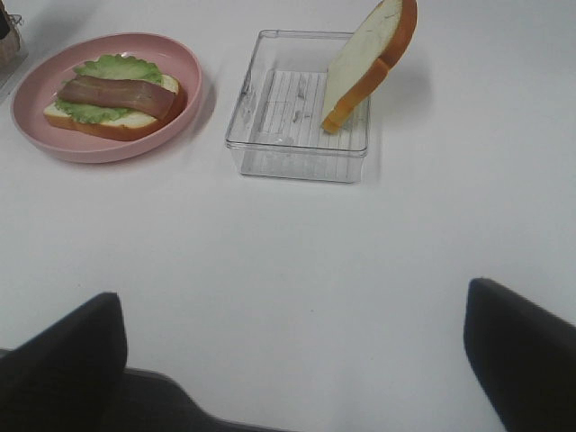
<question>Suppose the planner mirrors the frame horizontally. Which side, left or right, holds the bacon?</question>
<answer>right</answer>
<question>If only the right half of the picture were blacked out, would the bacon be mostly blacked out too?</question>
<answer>no</answer>
